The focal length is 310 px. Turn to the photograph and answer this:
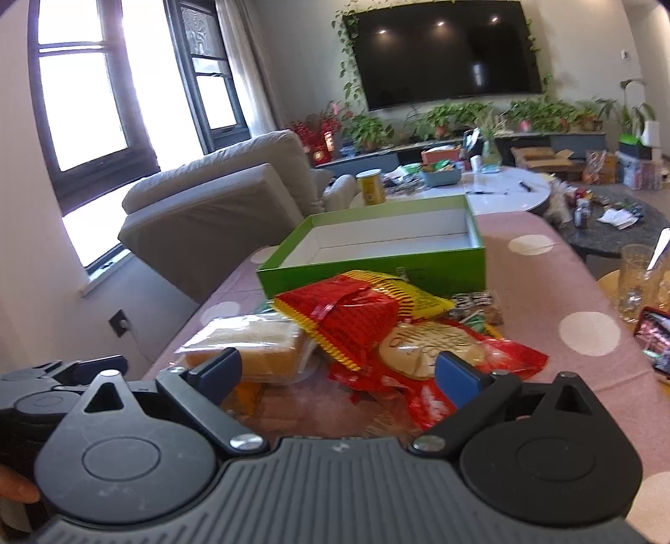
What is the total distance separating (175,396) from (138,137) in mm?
1621

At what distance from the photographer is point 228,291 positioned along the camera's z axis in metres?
0.51

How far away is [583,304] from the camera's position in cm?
25.6

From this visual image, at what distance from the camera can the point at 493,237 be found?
434mm

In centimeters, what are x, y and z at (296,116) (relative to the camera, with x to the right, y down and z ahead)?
(-35.8, -138.5, 238.9)

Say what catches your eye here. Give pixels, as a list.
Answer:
- round biscuit (431, 350)

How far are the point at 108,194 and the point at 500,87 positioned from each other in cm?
276.5

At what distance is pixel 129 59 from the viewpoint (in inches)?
40.15

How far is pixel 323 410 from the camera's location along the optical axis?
0.837ft

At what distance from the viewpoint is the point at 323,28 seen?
1.95 meters

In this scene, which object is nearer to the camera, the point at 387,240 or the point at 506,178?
the point at 387,240

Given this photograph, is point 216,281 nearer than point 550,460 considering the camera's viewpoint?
No

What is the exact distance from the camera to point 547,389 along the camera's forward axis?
0.232 feet

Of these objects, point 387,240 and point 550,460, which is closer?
point 550,460

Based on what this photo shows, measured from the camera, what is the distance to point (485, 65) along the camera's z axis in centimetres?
187.2

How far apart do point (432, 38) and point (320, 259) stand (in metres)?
2.41

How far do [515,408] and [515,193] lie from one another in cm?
97.4

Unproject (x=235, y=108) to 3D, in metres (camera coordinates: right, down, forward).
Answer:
(-0.810, -1.340, 2.101)
